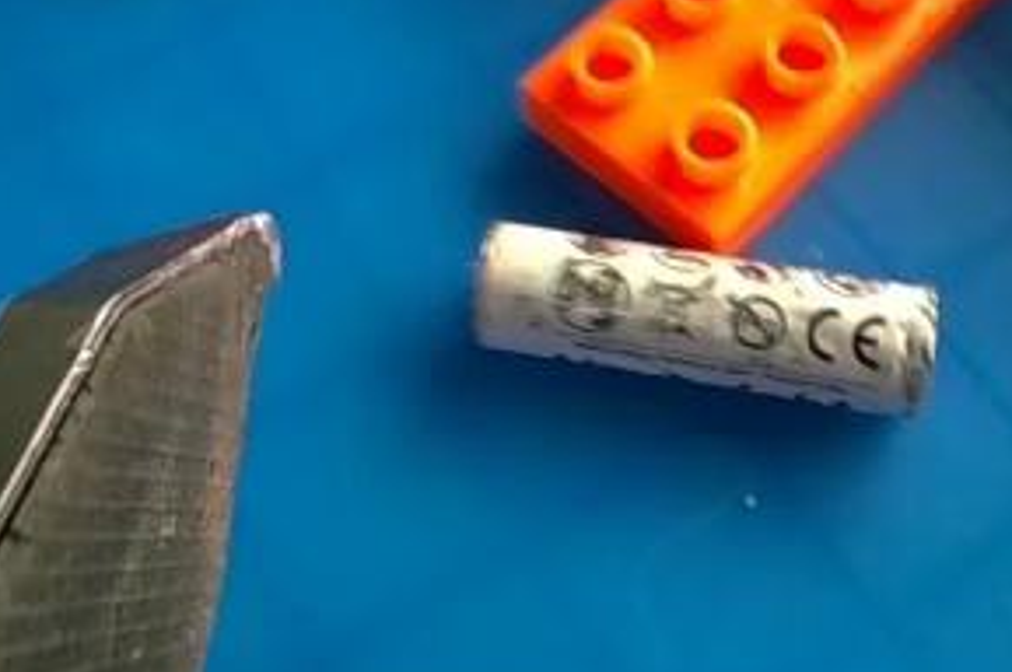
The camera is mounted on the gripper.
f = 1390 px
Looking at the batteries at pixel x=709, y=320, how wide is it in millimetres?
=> 14 mm
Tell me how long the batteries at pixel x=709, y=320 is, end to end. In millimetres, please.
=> 50 mm
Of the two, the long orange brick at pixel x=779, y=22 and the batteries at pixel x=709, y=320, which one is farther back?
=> the long orange brick
